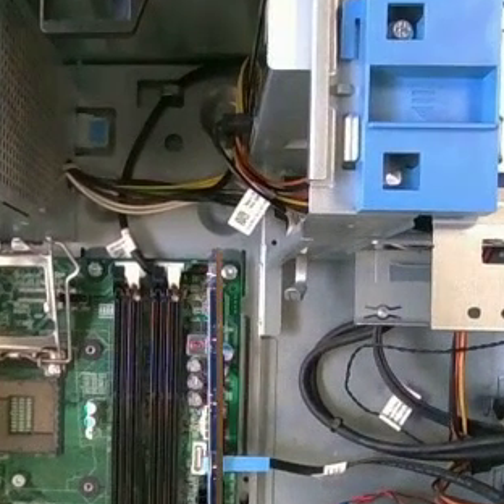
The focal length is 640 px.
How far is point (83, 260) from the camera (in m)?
0.344
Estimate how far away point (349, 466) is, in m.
0.332
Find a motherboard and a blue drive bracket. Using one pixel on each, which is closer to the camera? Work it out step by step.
Motherboard: pixel (33, 404), depth ≈ 34.7 cm
Blue drive bracket: pixel (420, 36), depth ≈ 18.6 cm
Compare the depths: 18.6 < 34.7
Answer: blue drive bracket
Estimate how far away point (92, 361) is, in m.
0.346
